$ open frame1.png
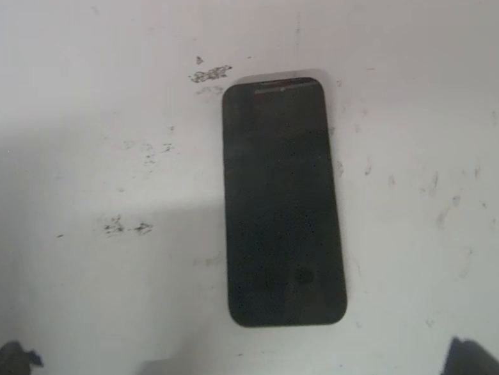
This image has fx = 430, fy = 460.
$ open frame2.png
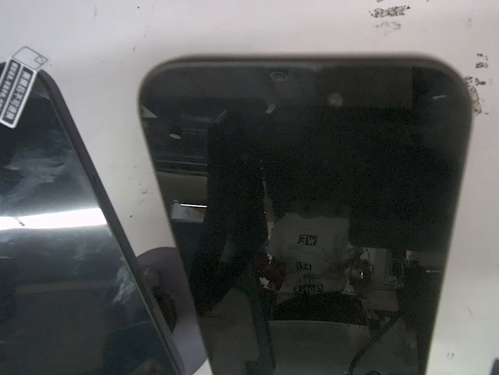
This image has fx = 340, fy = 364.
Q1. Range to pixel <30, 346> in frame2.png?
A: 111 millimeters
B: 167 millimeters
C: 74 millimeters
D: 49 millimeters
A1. B: 167 millimeters

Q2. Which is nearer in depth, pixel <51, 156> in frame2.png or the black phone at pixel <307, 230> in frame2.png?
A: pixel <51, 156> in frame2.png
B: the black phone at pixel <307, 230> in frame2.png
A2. B: the black phone at pixel <307, 230> in frame2.png

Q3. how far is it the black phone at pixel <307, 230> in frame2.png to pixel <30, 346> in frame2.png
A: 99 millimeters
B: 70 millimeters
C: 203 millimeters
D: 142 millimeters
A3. D: 142 millimeters

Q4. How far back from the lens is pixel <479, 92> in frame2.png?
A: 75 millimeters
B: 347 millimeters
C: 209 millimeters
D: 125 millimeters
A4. C: 209 millimeters

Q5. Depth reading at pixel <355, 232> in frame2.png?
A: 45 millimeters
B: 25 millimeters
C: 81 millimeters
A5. C: 81 millimeters

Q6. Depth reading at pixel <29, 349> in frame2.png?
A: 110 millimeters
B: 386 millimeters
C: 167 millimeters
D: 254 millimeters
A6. C: 167 millimeters

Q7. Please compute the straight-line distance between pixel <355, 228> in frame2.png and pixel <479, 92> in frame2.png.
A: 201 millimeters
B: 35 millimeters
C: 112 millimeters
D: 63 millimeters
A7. A: 201 millimeters

